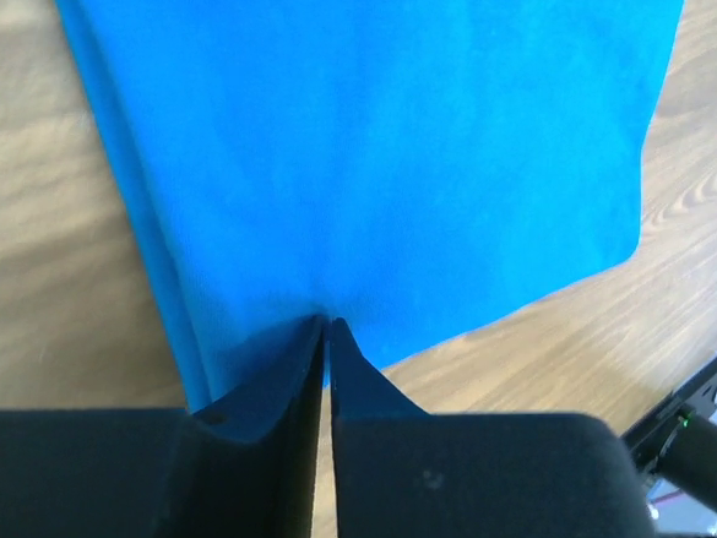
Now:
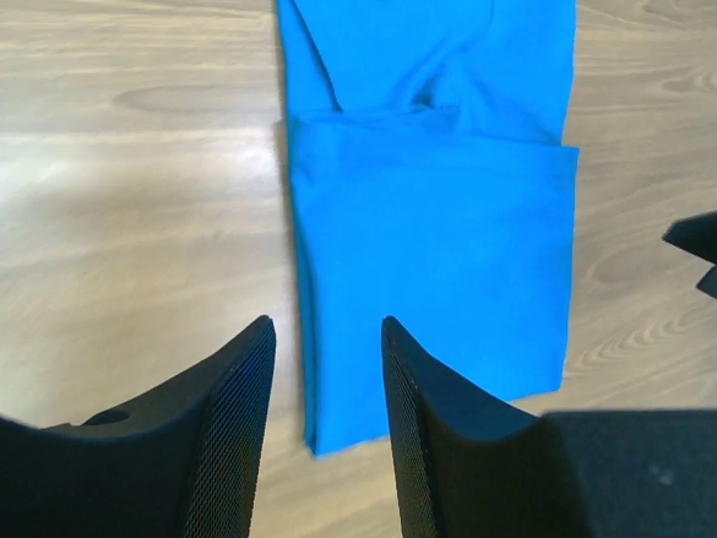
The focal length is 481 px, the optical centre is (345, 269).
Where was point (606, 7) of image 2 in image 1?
out of view
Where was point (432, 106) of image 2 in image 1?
out of view
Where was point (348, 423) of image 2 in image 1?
hidden
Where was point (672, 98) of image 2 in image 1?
out of view
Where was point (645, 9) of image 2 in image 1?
out of view
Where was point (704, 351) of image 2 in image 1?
out of view
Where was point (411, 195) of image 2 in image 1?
out of view
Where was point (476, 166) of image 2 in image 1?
out of view
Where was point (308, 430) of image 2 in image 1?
hidden
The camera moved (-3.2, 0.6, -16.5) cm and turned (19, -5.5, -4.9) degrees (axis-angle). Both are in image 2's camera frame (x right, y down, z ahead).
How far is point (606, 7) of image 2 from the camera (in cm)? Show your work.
Match in image 1: out of view, so can't triangulate
Depth ≈ 35.2 cm
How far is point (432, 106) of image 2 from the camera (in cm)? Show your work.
Match in image 1: out of view, so can't triangulate
Depth ≈ 29.0 cm
